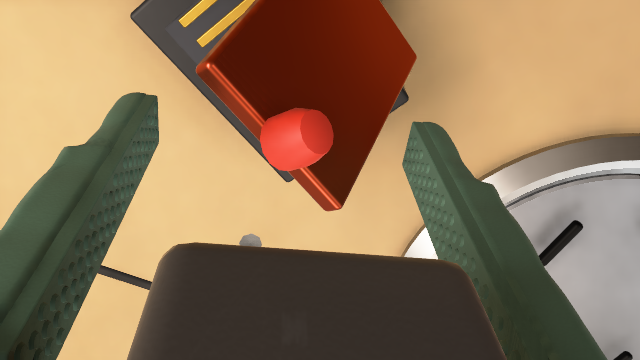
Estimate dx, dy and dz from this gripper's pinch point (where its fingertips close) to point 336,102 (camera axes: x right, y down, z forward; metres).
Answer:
(0.016, -0.009, -0.004)

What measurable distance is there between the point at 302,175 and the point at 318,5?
0.185 ft

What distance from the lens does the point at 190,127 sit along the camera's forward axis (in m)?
0.28

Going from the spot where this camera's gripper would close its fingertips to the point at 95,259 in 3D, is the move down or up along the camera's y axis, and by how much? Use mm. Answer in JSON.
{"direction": "down", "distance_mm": 33}

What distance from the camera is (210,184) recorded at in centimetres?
29.9

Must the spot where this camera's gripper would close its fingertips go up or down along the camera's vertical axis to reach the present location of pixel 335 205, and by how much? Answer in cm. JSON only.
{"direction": "down", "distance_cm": 2.4}

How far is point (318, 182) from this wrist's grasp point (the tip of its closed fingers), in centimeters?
2.5

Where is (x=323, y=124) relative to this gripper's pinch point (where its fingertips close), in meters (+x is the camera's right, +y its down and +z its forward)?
(0.012, 0.001, -0.034)

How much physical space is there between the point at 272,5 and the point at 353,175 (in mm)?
57

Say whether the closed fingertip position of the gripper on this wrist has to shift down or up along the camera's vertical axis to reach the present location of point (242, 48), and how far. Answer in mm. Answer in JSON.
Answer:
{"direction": "up", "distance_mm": 20}

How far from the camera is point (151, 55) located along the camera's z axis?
0.846 feet

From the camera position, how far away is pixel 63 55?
0.26m

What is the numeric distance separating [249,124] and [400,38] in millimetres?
81

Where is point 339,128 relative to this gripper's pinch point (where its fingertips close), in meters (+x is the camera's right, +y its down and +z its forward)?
(0.017, 0.000, -0.005)

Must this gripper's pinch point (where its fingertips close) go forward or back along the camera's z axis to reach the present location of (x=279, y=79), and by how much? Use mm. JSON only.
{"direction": "back", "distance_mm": 20}

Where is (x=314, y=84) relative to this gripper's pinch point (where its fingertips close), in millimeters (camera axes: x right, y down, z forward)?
(9, -13, -10)

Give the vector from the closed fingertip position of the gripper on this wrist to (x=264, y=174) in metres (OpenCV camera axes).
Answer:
(-0.021, 0.013, 0.129)

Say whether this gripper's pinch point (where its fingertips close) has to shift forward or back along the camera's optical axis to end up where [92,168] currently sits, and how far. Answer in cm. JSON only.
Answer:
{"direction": "back", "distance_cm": 5.1}

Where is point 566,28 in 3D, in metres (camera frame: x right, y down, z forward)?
(0.125, -0.077, 0.261)

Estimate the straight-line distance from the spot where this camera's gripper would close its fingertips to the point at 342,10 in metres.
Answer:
0.05
